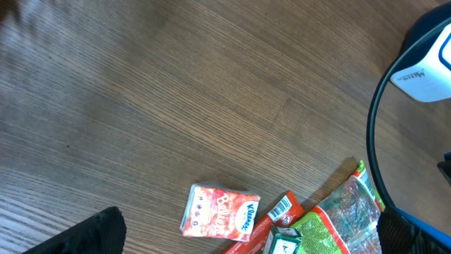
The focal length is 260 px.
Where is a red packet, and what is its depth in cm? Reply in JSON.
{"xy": [221, 208], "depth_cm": 26.1}
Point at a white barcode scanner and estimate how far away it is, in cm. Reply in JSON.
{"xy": [440, 67], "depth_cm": 33.2}
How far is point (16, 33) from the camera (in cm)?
22.6
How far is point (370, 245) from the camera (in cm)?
34.2
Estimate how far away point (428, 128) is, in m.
0.416
